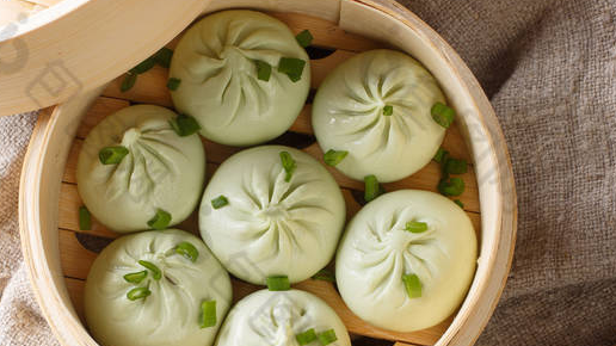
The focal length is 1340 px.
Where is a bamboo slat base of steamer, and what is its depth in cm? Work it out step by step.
Position in the image: (363, 334)
Opposite edges: (81, 129), (448, 320)
Span in pixels = √((448 − 81)² + (320 − 129)²) = 414 px
Actual span ≈ 15.3 cm
Depth = focal length × actual span / span in pixels = 1340 × 15.3 / 414 = 49.5 cm
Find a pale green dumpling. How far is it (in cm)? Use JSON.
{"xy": [156, 301], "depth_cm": 46.7}
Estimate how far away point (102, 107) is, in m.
0.500
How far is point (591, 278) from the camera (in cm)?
49.1
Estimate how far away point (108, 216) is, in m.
0.483
